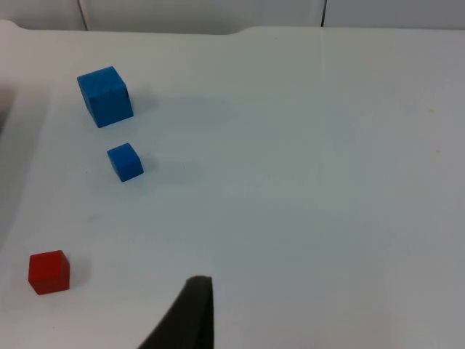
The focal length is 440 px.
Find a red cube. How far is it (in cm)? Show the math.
Position in the image: (49, 273)
Opposite edges: (45, 252), (52, 292)
Apparent size = √((52 − 45)² + (292 − 252)²) = 41 px
True size ≈ 3.9 cm
Distance = focal length × true size ÷ apparent size = 440 × 3.9 ÷ 41 = 41.9 cm
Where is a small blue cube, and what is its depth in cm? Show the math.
Position in the image: (124, 161)
Opposite edges: (119, 146), (132, 177)
Apparent size = √((132 − 119)² + (177 − 146)²) = 34 px
True size ≈ 4.0 cm
Distance = focal length × true size ÷ apparent size = 440 × 4.0 ÷ 34 = 51.8 cm
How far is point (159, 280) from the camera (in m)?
0.437
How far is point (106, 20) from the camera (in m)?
0.760
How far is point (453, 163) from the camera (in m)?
0.534
